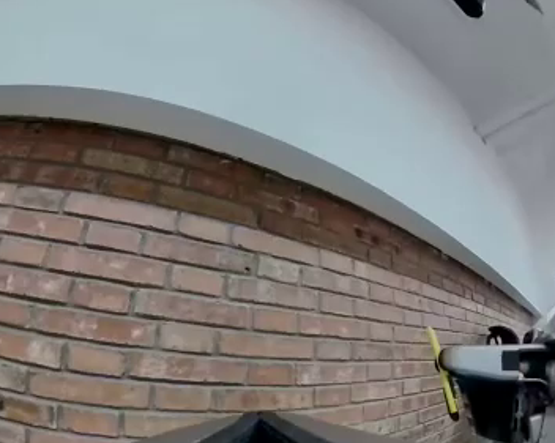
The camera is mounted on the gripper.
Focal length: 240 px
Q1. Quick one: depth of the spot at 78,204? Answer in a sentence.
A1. The spot at 78,204 has a depth from the camera of 398mm.

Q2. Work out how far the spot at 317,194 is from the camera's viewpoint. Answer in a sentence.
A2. The image puts the spot at 317,194 at a depth of 700mm.

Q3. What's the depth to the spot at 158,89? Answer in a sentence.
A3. From the viewpoint of this photo, the spot at 158,89 is 421mm away.

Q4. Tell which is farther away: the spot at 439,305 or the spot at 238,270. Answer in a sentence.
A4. Measured from the camera, the farther of the spot at 439,305 and the spot at 238,270 is the spot at 439,305.

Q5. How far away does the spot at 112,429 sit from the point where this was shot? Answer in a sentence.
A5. Looking through the camera, the spot at 112,429 is about 252mm away.

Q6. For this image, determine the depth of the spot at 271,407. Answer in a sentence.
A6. Looking through the camera, the spot at 271,407 is about 402mm away.

